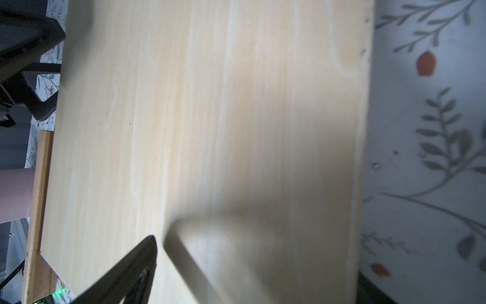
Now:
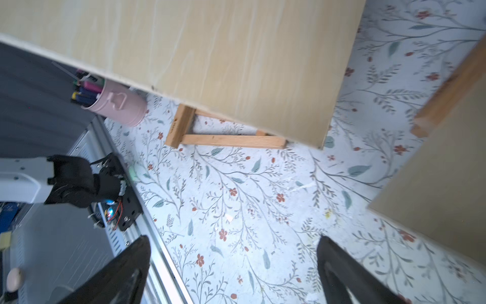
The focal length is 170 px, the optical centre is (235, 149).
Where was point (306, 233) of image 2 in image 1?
out of view
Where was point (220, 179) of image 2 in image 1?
out of view
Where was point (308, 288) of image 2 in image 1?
out of view
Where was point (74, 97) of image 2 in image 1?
out of view
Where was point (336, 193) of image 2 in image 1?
out of view
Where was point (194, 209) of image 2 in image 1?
out of view
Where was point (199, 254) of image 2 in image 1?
out of view
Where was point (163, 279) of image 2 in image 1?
out of view
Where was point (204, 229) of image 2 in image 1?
out of view
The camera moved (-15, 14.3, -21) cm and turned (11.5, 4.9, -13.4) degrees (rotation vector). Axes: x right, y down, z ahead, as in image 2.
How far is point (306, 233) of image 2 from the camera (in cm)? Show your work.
Match in image 1: out of view, so can't triangulate
Estimated depth ≈ 26.5 cm
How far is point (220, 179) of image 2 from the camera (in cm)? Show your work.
Match in image 1: out of view, so can't triangulate
Estimated depth ≈ 34.8 cm
